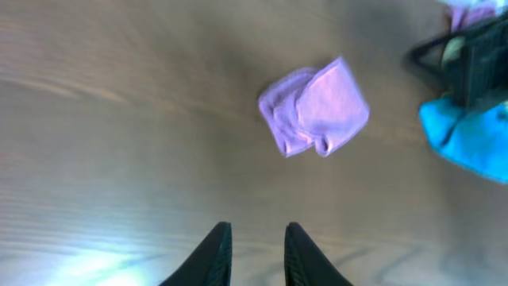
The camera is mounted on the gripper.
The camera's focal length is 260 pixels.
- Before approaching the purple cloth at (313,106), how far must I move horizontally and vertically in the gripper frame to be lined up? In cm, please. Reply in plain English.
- Go 8.4 cm right and 4.5 cm down.
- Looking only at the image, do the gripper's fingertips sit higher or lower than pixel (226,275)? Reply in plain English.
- In the image, the gripper's fingertips appear higher than pixel (226,275).
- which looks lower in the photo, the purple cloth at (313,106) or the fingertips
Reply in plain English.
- The fingertips are lower in the photo.
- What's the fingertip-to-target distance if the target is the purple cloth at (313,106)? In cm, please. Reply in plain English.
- Approximately 31.0 cm.
